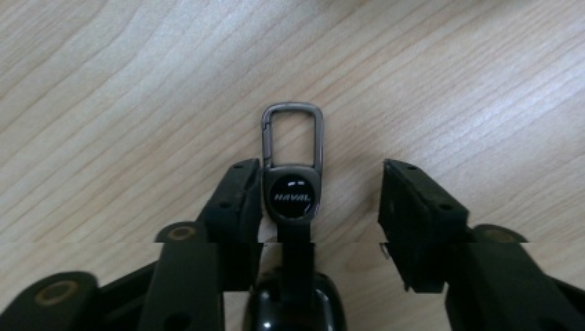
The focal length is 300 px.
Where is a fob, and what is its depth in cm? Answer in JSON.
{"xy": [291, 181], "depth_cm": 8.9}
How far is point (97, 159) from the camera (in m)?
0.113
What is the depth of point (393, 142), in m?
0.106
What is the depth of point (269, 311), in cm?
8.8
